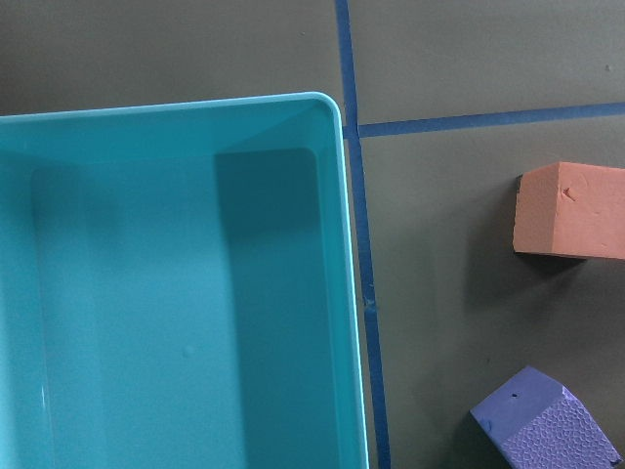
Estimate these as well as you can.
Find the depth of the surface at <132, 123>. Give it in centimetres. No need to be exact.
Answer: 27 cm
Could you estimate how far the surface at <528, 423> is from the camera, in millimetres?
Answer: 309 mm
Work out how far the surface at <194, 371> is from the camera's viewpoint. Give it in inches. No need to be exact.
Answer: 14 in
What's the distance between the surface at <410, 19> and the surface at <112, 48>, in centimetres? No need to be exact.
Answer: 24 cm
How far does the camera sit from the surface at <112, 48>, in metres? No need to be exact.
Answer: 0.36 m
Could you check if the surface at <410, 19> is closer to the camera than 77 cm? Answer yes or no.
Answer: yes
